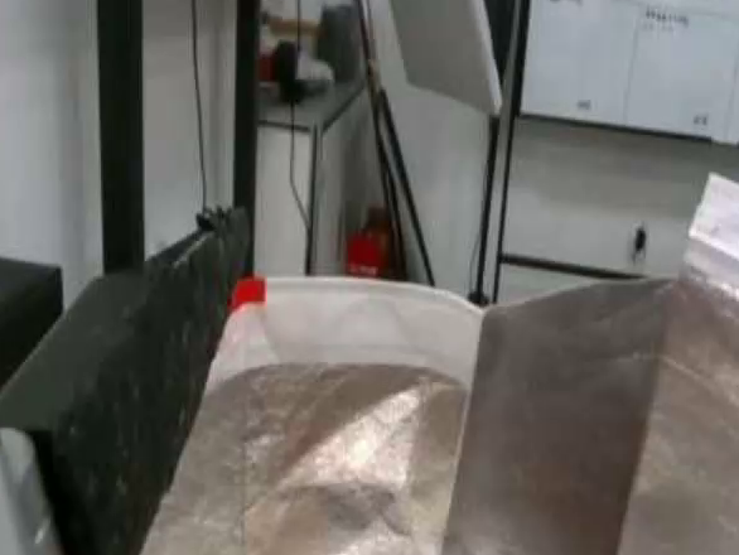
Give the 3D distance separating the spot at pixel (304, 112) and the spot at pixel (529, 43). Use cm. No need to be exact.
118 cm

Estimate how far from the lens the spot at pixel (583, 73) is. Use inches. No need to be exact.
101 in

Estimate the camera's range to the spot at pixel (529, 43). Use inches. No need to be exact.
102 in

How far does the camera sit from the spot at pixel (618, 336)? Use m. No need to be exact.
0.26 m

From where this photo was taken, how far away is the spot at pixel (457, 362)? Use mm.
266 mm

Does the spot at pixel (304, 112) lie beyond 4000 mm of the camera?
no

